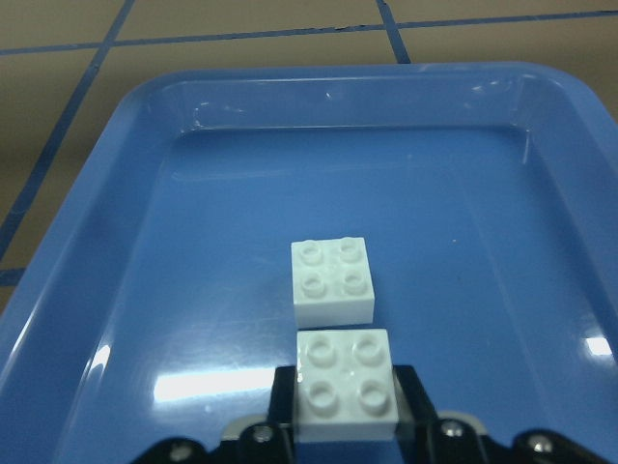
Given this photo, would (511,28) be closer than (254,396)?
No

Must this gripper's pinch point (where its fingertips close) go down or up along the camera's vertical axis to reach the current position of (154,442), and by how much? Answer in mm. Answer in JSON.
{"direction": "down", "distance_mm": 19}

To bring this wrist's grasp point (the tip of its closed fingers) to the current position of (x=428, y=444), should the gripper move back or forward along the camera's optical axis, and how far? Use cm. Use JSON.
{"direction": "back", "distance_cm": 5.1}

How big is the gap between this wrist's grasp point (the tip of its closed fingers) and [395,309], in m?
0.050

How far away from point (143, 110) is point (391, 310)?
0.579ft

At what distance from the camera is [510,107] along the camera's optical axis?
26.9 centimetres

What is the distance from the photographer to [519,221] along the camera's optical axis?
0.739 feet

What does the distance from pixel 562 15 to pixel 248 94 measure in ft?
0.942

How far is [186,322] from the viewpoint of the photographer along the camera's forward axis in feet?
0.643

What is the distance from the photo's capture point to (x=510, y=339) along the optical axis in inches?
7.23

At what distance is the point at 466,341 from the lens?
0.184 metres

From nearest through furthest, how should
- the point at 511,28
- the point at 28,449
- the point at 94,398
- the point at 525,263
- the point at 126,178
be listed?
the point at 28,449
the point at 94,398
the point at 525,263
the point at 126,178
the point at 511,28

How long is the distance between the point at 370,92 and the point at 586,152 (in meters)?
0.119

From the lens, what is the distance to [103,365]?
0.184 meters

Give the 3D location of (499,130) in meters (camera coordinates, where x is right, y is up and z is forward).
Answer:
(0.114, 0.062, 0.272)

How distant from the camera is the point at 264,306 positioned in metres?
0.200

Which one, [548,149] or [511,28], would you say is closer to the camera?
[548,149]

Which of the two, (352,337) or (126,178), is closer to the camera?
(352,337)

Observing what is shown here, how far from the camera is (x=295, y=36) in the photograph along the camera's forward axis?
0.372 meters

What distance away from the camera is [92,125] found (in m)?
0.301

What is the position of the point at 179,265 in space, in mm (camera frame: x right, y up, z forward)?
(-64, -16, 217)

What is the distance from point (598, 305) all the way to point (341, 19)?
30.7 centimetres

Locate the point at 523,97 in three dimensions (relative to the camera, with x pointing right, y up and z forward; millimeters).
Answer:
(125, 79, 263)

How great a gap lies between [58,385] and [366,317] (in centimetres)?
12.2

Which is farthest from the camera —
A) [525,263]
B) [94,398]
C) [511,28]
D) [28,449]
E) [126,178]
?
[511,28]

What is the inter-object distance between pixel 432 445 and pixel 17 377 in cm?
13.8

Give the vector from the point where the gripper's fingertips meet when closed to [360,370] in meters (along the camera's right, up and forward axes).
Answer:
(0.005, 0.011, -0.010)
